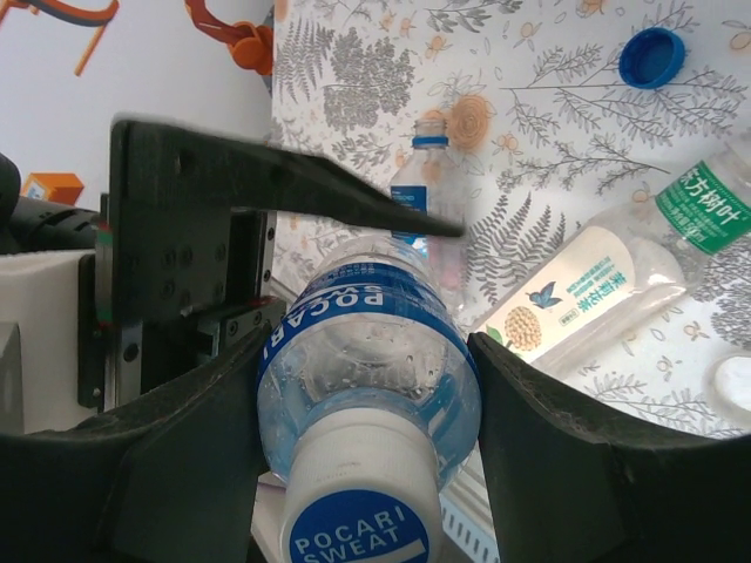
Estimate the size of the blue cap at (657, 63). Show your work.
Real size ≈ 3.3 cm
Edge pixels: (628, 41), (674, 76)
Size in the image = √((674 − 628)² + (76 − 41)²) = 58 px
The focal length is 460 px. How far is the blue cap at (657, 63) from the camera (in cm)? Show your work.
Distance from the camera = focal length × real size / size in the image = 460 × 3.3 / 58 = 26.2 cm
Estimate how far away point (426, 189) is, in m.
0.352
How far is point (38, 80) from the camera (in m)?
0.532
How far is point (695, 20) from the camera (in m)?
0.245
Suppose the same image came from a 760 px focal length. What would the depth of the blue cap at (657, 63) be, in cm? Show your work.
Distance from the camera = focal length × real size / size in the image = 760 × 3.3 / 58 = 43.2 cm
